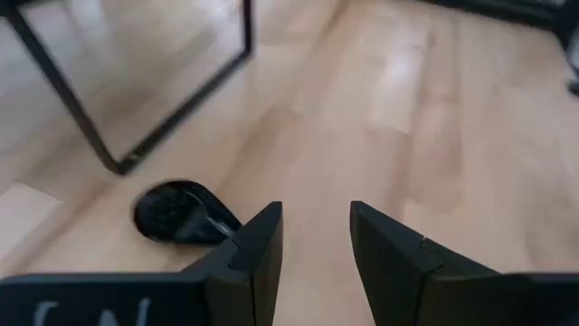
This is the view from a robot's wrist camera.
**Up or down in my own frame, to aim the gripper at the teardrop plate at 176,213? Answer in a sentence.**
Shift down.

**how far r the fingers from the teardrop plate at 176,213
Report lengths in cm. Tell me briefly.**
Roughly 12.7 centimeters.

